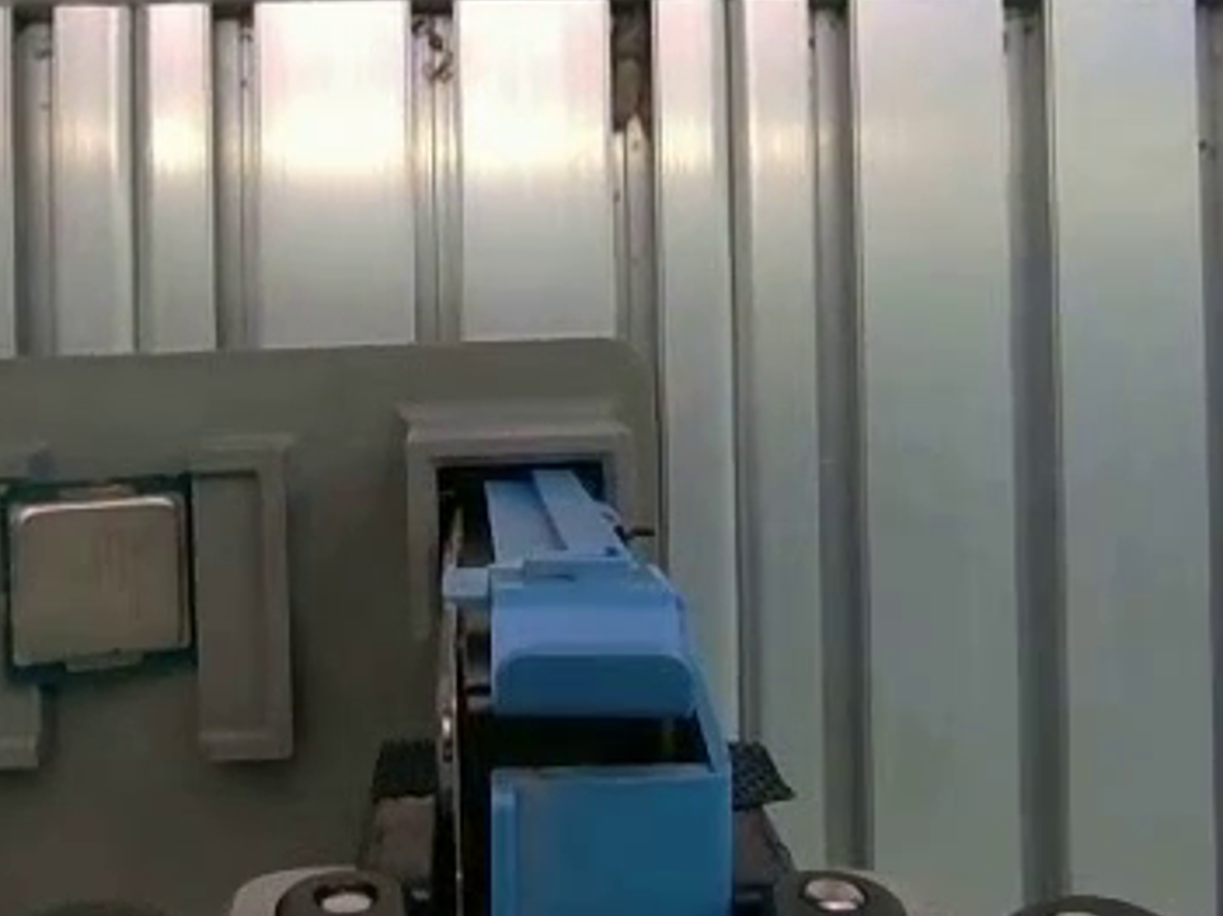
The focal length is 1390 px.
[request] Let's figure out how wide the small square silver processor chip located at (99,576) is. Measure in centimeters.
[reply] 3.2 cm
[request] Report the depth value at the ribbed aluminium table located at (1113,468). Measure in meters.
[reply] 0.279 m
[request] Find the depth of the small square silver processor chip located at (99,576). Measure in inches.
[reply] 10.1 in
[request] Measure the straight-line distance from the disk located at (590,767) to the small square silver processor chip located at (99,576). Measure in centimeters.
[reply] 15.7 cm
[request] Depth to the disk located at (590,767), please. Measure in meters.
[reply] 0.122 m
